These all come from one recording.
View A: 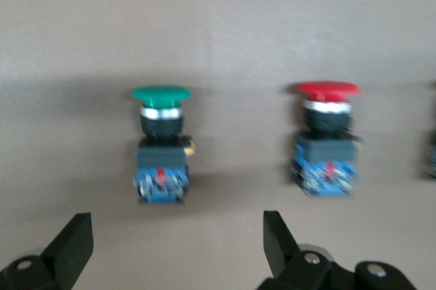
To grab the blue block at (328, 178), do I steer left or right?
right
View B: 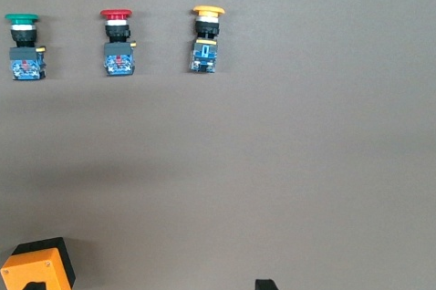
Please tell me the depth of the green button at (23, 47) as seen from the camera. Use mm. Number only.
424
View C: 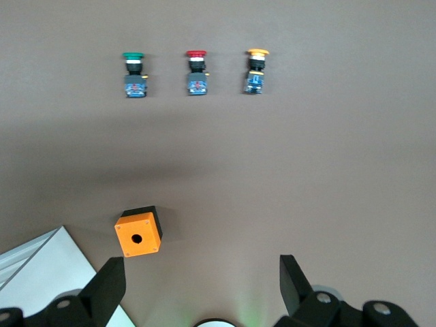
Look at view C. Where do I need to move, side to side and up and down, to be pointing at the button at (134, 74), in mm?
140 left, 186 up
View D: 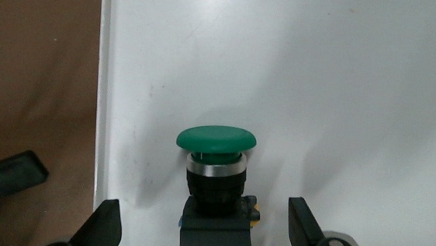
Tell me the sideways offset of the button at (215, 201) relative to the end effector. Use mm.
6 right
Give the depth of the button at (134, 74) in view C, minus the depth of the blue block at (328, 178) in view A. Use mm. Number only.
281
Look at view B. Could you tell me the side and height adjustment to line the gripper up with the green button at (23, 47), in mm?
169 left, 162 up
